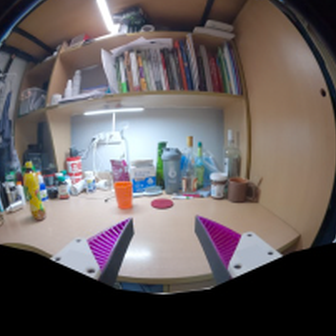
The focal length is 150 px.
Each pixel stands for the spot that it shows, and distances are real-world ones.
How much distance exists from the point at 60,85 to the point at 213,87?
85.6 centimetres

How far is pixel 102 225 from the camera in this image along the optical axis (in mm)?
401

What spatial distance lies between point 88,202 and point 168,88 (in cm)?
61.5

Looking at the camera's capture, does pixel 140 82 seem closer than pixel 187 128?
Yes

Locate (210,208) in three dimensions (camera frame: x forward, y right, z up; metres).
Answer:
(0.535, 0.165, -0.159)

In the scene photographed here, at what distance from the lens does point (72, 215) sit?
43.0cm

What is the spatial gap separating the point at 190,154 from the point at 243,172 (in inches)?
11.10

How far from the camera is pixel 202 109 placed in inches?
37.00

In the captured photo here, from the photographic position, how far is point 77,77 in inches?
23.27

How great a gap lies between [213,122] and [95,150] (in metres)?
0.854

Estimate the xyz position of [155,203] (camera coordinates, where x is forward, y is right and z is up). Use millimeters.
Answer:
(579, -50, -146)

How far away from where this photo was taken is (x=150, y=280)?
21.7 centimetres

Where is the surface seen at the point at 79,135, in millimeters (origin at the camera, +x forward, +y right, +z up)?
(884, -638, 228)

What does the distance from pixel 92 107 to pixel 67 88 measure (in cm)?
18.5

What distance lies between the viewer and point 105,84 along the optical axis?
2.680 ft

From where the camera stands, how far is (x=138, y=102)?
24.80 inches

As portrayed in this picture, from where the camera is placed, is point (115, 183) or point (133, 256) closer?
point (133, 256)

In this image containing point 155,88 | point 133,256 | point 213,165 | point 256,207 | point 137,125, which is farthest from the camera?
point 137,125

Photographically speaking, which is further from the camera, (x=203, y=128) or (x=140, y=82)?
(x=203, y=128)

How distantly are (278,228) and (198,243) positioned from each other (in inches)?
10.63

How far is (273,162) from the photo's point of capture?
0.449m

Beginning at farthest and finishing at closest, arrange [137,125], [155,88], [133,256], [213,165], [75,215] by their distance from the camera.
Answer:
[137,125] > [213,165] > [155,88] > [75,215] > [133,256]

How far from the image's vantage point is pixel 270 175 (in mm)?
472
